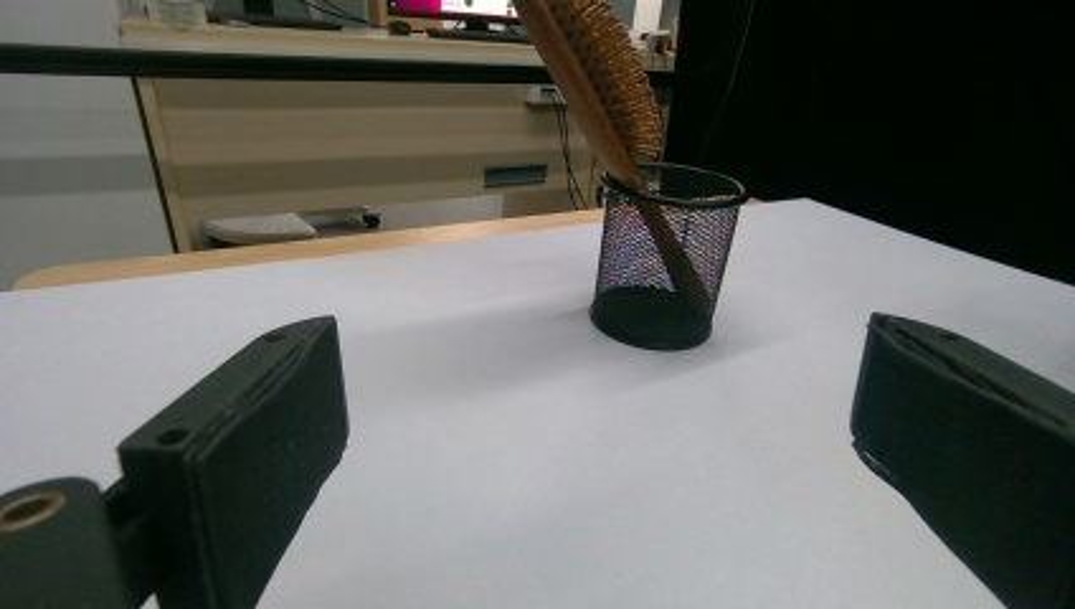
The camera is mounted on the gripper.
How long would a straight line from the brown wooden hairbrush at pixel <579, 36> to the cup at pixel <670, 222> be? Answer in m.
approx 0.108 meters
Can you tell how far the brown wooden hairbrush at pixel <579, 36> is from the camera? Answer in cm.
It's roughly 27.0 centimeters from the lens.
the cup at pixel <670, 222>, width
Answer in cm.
Approximately 7.5 centimeters.
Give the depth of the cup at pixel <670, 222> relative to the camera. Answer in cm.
Close to 30.7 centimeters.
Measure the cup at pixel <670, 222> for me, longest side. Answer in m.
It's 0.127 meters long.
